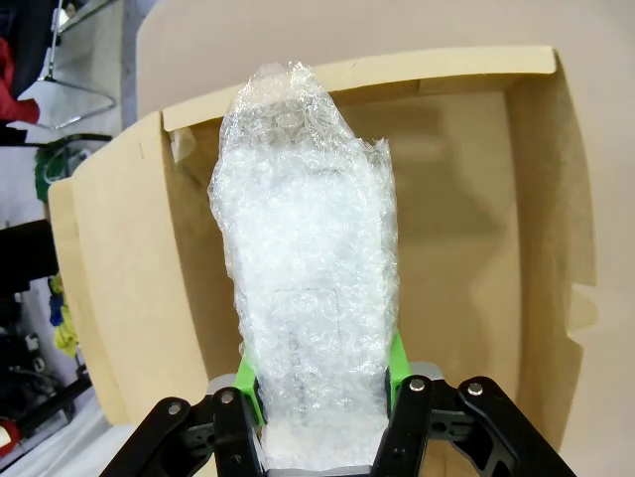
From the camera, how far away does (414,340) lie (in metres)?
0.233

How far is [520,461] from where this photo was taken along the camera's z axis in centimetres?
6.7

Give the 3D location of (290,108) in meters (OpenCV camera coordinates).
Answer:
(-0.009, -0.041, 0.103)

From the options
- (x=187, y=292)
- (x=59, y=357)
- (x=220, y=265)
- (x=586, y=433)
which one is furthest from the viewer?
(x=59, y=357)

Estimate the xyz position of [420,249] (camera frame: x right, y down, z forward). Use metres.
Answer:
(0.063, 0.004, 0.222)

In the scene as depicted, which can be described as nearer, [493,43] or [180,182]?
[180,182]

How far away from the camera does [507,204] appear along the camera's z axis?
0.206m

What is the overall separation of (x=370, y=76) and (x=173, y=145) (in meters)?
0.096

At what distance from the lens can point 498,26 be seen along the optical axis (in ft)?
0.614

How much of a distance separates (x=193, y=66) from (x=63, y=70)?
5.759ft

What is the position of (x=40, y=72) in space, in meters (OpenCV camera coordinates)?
(-1.003, -0.616, 0.900)

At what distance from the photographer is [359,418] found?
123 mm

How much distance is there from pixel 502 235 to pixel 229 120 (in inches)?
7.12

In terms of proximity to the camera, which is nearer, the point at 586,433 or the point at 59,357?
the point at 586,433

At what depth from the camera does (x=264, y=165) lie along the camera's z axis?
0.104 meters

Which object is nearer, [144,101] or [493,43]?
[493,43]

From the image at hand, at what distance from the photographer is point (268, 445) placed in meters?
0.128

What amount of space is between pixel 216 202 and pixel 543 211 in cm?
16.4

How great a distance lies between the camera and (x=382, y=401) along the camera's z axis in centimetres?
12.2

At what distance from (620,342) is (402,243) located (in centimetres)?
19.7

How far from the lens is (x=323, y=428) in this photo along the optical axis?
0.125m

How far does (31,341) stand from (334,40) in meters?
2.357

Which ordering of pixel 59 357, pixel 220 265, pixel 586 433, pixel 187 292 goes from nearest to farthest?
pixel 187 292 < pixel 220 265 < pixel 586 433 < pixel 59 357
